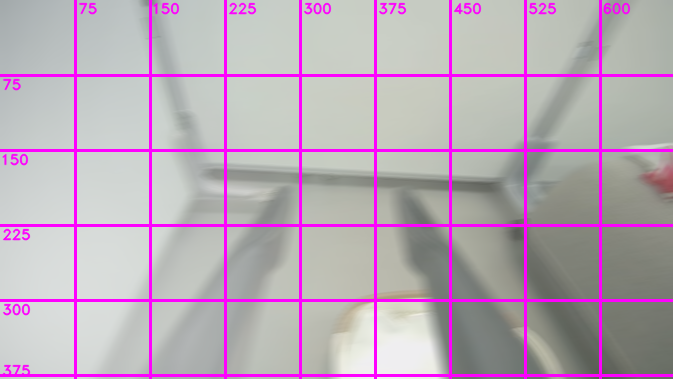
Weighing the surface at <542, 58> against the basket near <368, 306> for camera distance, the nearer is the basket near <368, 306>.
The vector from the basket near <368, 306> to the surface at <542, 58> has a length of 70.3 cm.
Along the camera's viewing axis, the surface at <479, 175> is 82.8 cm out.
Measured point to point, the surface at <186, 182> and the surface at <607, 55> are 109.4 cm apart.
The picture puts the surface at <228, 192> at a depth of 66.1 cm.
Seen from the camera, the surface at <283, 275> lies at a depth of 59.3 cm.
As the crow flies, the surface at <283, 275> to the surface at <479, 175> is 67.4 cm.
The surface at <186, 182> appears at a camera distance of 61.3 cm.
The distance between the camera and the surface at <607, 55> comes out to 60.7 cm.
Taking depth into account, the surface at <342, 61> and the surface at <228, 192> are 42.8 cm apart.
